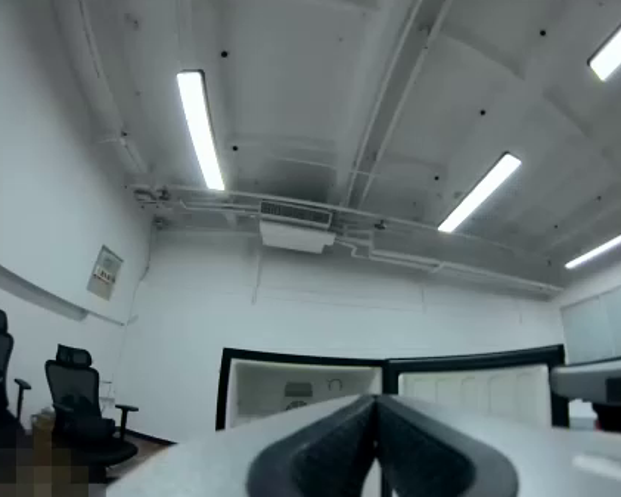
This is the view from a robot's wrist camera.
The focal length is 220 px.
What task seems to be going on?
Unclear, perhaps something involving the open fridge-like compartment.
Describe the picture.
A tilted-up view of a white room shows long ceiling lights, an air conditioning unit, black office chairs and an open white compartment with black edges, with dark gripper fingers in front.
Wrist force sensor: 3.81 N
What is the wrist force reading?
3.81 N
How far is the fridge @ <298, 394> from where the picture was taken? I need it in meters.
0.63
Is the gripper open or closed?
The gripper looks closed, with its fingertips together.
